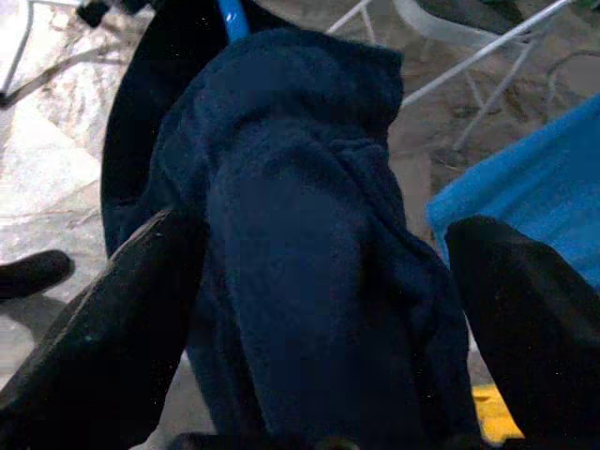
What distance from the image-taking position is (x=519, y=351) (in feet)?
0.23

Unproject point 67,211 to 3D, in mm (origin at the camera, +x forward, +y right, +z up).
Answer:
(817, -507, 21)

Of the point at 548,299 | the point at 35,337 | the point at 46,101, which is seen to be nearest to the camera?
the point at 548,299

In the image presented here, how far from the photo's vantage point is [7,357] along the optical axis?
2.239ft

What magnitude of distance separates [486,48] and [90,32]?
1.02 m

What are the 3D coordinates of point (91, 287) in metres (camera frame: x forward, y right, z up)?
(0.068, -0.038, -0.012)

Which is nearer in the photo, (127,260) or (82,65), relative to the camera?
(127,260)

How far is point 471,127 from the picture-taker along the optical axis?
1110 millimetres

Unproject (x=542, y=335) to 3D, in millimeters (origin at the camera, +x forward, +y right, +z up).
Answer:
(65, 42, -20)

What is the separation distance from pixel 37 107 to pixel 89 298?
1.06 meters

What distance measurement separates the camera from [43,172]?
839mm

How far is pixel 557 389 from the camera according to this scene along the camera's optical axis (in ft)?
0.20

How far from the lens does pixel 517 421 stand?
0.242ft

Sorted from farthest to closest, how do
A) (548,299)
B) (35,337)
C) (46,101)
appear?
(46,101) > (35,337) > (548,299)

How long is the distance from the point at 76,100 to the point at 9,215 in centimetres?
32.7

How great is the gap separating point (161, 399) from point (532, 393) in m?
0.07

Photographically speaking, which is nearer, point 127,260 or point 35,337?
point 127,260

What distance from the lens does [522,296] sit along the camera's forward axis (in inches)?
2.75

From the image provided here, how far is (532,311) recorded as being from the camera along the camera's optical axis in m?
0.07

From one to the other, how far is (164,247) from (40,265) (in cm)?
81.1

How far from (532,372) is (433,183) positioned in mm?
1127

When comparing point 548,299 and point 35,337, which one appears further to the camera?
point 35,337

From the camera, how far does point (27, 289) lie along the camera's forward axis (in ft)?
2.35
